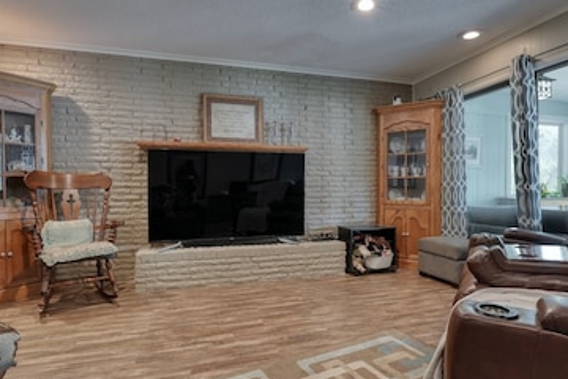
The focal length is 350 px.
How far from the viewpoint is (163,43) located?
3.42 m

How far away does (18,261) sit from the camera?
303 cm

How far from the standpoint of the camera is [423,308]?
8.61 ft

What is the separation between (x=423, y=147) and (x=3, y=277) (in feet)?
14.3

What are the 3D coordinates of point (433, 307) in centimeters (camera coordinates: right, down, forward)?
(118, 92, 266)

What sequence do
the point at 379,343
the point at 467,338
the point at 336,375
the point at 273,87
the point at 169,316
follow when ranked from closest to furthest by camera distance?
the point at 467,338
the point at 336,375
the point at 379,343
the point at 169,316
the point at 273,87

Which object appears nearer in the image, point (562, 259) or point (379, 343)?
point (562, 259)

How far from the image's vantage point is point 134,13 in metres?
2.84

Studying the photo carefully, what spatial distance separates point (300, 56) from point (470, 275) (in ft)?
9.47

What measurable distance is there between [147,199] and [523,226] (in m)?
3.63

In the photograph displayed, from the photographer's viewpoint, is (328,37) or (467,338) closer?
(467,338)

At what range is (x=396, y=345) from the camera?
2.02 m

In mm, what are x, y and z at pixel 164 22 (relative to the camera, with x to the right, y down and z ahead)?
(-988, -1398, 2996)

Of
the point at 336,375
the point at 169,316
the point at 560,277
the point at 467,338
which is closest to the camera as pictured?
the point at 467,338

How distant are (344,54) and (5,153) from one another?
3293 millimetres

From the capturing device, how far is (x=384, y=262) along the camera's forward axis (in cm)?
384

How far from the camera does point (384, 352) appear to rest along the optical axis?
193cm

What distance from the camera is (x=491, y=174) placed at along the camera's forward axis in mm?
5234

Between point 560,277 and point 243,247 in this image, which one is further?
point 243,247

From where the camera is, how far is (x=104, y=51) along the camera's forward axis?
3.55 m

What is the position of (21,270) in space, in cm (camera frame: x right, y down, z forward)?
(-223, 70, 304)

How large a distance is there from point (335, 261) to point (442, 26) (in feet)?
8.14

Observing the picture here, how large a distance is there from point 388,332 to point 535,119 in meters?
2.31
